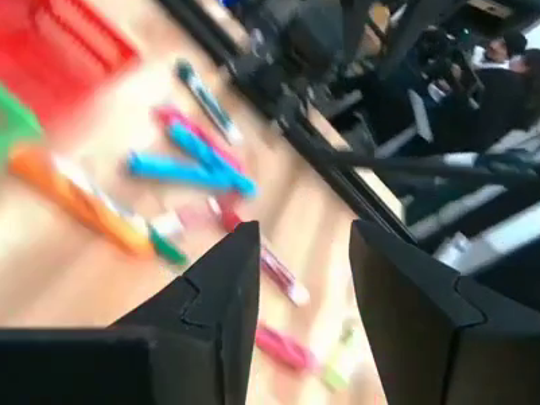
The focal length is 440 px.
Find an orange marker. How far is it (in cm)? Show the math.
Pixel: (58, 180)
Endpoints: (73, 215), (93, 186)
Apparent size = √((93 - 73)² + (215 - 186)²) = 35 px
True size ≈ 2.8 cm
Distance = focal length × true size / apparent size = 440 × 2.8 / 35 = 35.2 cm
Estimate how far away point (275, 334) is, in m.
0.39
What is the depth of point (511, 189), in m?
0.60
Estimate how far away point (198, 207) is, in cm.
43.6
